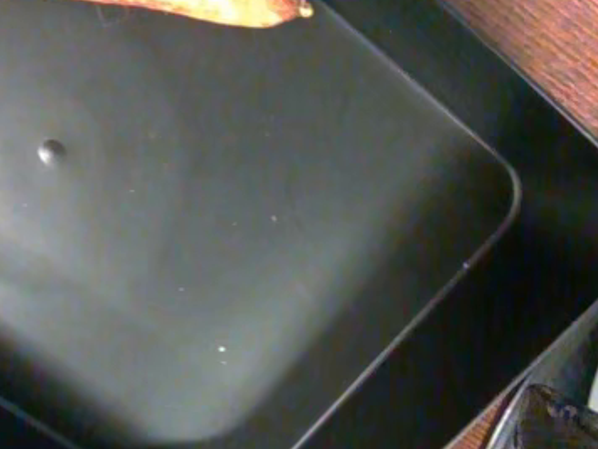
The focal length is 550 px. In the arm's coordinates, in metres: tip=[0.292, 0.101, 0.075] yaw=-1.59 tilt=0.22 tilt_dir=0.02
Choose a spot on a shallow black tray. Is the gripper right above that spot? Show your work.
Shallow black tray: pixel (230, 296)
Going straight down, the gripper lands at: (256, 268)
Error right in the image ~ -0.008 m
Error up in the image ~ -0.009 m
Image right, in the arm's axes = (cos(yaw), sin(yaw)) = (cos(-1.59), sin(-1.59)) = (-0.019, -1.000)
Image up, in the arm's axes = (-sin(yaw), cos(yaw)) = (1.000, -0.019)
Move = error right * image right + error up * image up = -0.008 * (-0.019, -1.000) + (-0.009) * (1.000, -0.019) = (-0.009, 0.008) m
Goal = tip + move = (0.292, 0.101) + (-0.009, 0.008) = (0.283, 0.109) m
Distance to move = sqrt((-0.009)**2 + 0.008**2) = 0.012 m
Lined up (within 0.02 m)? 0.012 < 0.02, so yes
